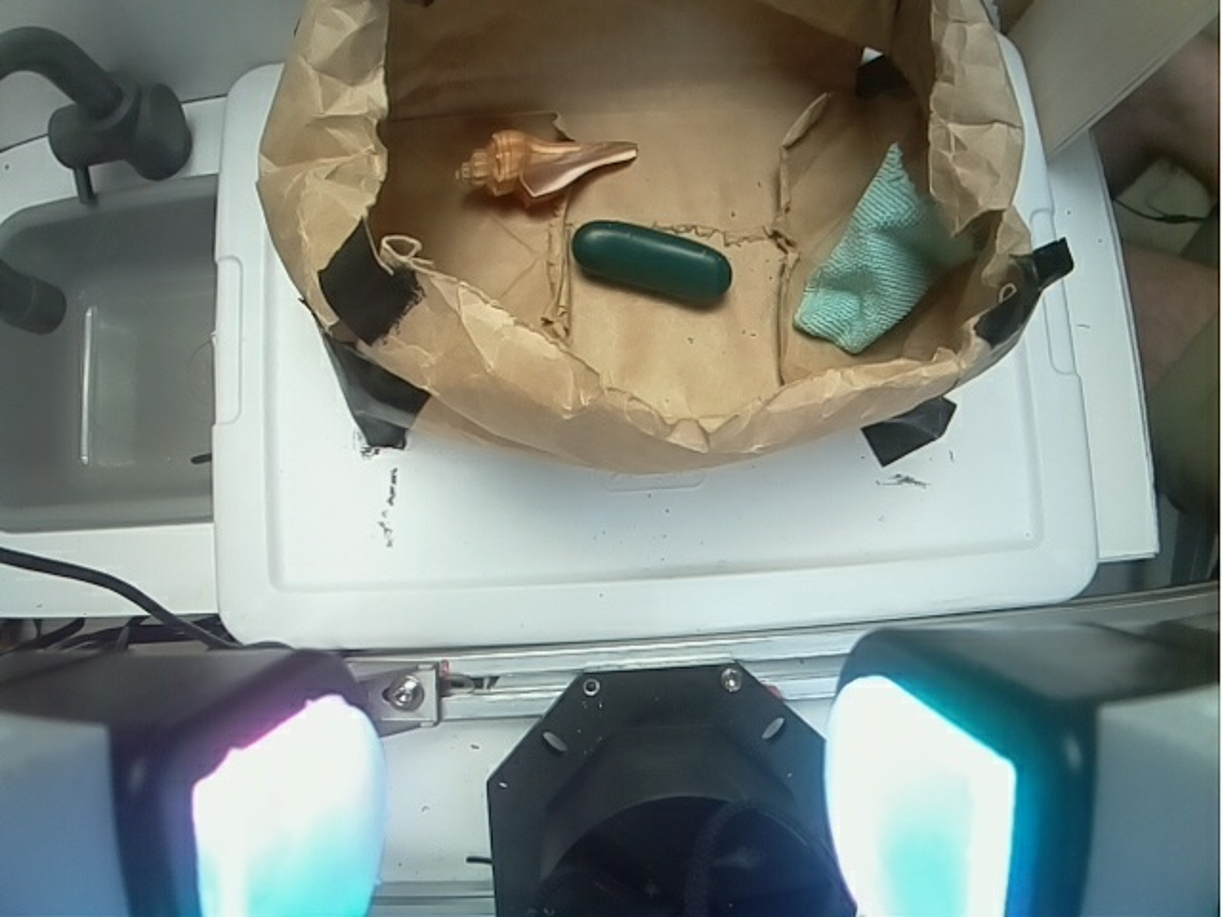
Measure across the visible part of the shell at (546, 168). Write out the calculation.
Actual span ≈ 2.7 cm
Edge pixels: (543, 198), (549, 141)
Span in pixels = √((549 − 543)² + (198 − 141)²) = 57 px
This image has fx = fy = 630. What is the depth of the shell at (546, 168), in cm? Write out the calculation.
Distance = focal length × actual span / span in pixels = 630 × 2.7 / 57 = 29.8 cm
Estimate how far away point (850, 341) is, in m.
0.279
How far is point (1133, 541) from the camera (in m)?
0.283
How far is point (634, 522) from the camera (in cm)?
28.9
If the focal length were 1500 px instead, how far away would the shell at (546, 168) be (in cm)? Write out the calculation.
Distance = focal length × actual span / span in pixels = 1500 × 2.7 / 57 = 71.1 cm
